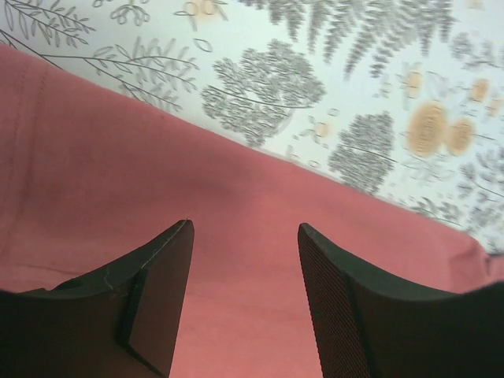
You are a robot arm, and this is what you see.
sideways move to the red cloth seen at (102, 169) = left 6.9cm
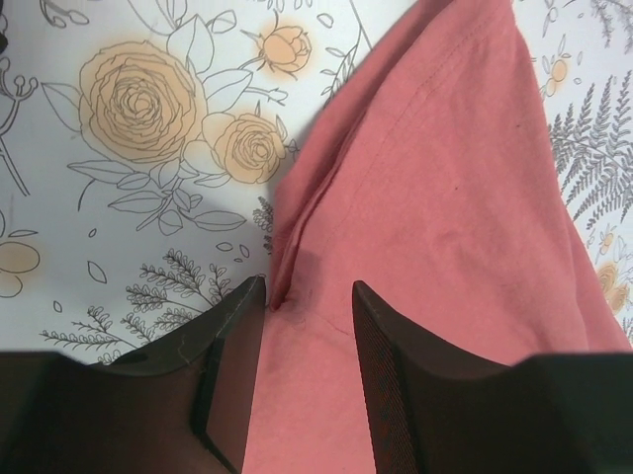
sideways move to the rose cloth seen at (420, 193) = right 5.6cm
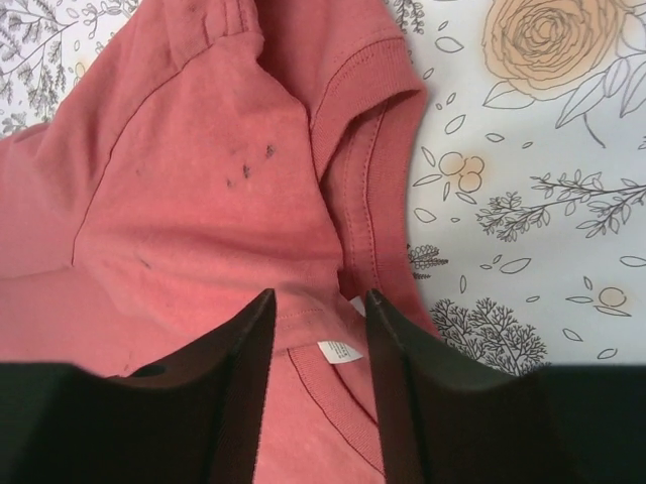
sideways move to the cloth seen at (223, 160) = left 4.7cm
